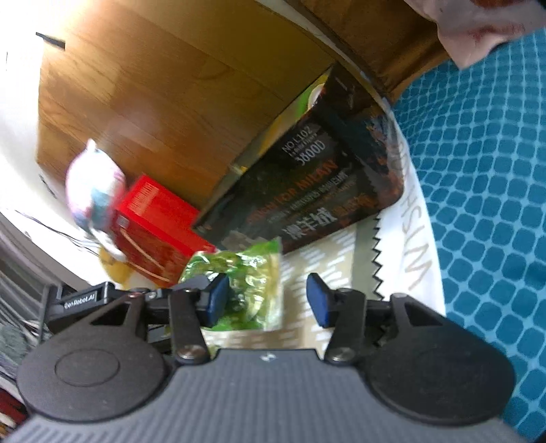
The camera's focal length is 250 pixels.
Give the depth of the red gift box at (160, 232) relative to the camera. [inches]
Answer:
16.2in
Which is closer to the camera if you compare pixel (175, 46) and the wooden board at (170, 85)?
Answer:
pixel (175, 46)
Ranking the plush toy at (92, 191) and the blue patterned quilt at (477, 222) by distance from the camera, which comes out farther?
Answer:
the plush toy
